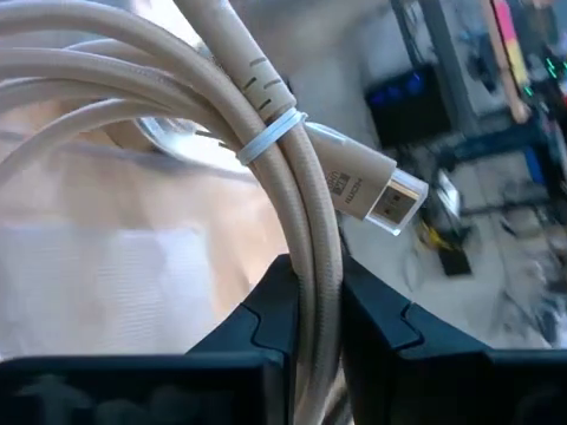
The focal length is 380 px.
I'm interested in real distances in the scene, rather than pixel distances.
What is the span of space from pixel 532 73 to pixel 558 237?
151.2 centimetres

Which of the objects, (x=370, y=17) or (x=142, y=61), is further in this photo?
(x=370, y=17)

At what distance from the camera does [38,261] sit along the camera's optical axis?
9.36 inches

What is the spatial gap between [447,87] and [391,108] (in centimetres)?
35.5

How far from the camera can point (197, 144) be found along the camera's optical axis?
12.18 inches

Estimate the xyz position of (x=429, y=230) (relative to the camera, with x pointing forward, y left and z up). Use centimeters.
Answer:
(310.0, -117.3, -14.7)

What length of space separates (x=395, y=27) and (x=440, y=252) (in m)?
1.99

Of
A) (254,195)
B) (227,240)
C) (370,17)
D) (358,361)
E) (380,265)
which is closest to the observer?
(358,361)

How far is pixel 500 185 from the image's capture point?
11.304ft

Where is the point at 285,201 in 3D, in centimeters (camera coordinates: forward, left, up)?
(9.3, 0.0, 0.3)

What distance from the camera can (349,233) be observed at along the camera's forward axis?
7.388 ft

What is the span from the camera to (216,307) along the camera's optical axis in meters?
0.33

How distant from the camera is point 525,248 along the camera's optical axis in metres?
3.77

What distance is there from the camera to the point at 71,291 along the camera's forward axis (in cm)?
24.9

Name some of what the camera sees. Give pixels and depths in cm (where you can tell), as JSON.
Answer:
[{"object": "white tie", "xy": [268, 133]}, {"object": "beige coil", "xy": [315, 278], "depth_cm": 9.2}]

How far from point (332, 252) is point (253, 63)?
47 millimetres

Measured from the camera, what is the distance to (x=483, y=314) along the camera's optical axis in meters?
3.92

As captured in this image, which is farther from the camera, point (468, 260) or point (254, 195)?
point (468, 260)
